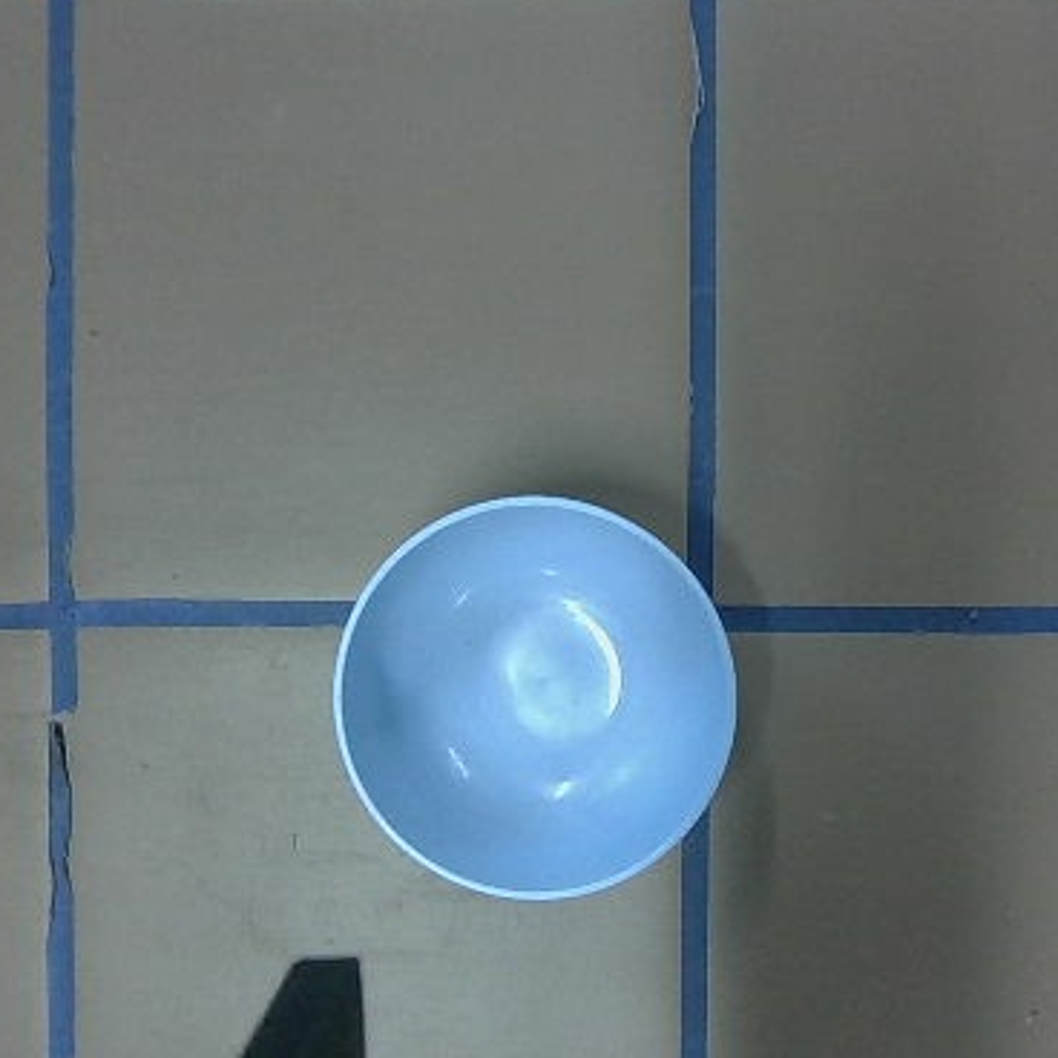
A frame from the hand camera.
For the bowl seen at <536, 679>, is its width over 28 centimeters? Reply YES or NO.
NO
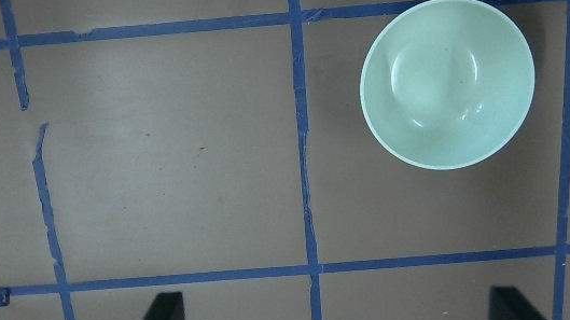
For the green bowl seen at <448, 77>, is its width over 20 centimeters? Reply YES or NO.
NO
